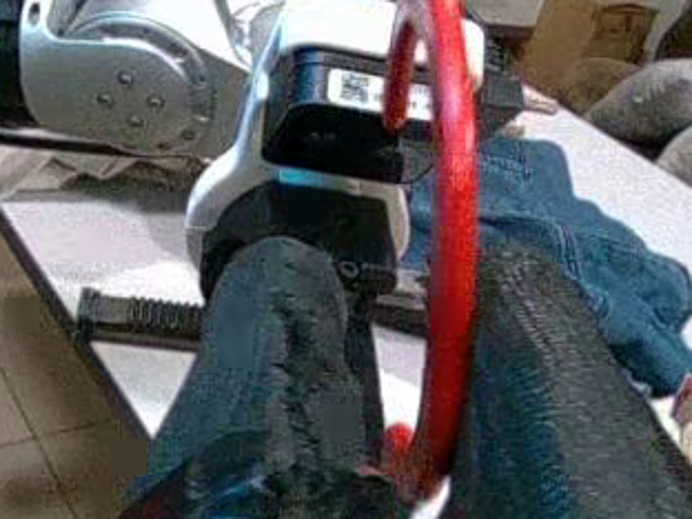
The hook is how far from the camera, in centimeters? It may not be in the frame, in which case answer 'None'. 8.0
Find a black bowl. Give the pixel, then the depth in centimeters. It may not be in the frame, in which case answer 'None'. None
